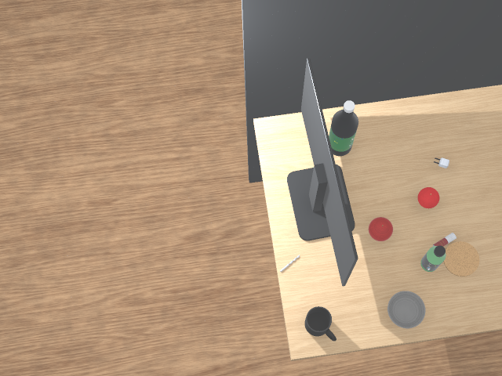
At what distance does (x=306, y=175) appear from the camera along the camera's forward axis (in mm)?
2581

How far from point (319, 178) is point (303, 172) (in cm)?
29.3

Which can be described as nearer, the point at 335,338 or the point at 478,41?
the point at 335,338

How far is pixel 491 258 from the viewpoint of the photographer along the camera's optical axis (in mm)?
2505

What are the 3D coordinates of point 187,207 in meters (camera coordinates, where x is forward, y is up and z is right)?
(3.542, -0.080, -0.262)

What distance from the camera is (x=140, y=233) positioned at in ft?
11.51

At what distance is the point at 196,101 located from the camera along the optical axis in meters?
3.69

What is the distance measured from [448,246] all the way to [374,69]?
0.60m

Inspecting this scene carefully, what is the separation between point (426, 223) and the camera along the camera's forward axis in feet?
8.34

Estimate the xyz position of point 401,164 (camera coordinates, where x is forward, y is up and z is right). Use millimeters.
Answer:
(2598, 70, 460)

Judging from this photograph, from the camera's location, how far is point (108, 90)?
12.166ft

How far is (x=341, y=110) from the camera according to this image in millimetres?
2415

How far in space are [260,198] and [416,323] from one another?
49.04 inches

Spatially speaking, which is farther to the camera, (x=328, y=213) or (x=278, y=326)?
(x=278, y=326)

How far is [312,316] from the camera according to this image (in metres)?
2.46

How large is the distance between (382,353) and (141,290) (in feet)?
3.25
